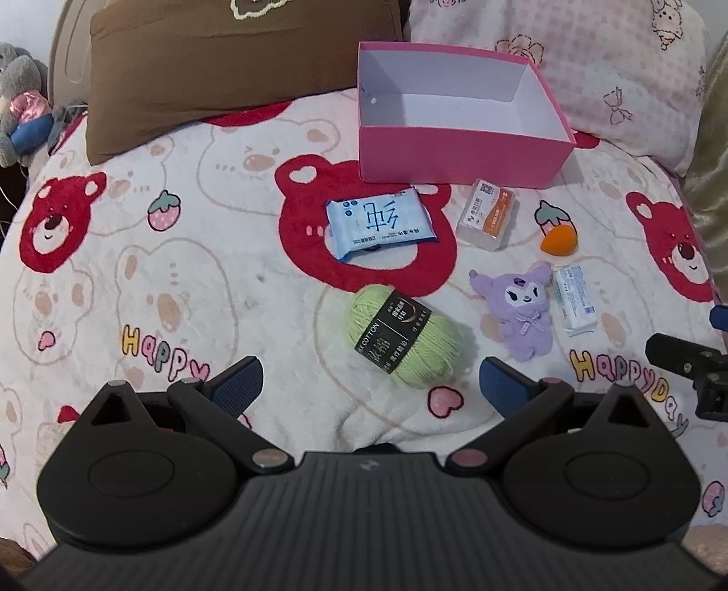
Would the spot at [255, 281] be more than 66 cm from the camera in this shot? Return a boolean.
false

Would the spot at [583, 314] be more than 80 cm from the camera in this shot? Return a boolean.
false

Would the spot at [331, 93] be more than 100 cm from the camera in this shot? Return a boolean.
false

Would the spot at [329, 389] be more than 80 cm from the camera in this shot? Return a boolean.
false

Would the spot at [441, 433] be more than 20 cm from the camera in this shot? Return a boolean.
true

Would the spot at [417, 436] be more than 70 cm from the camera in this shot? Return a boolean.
false

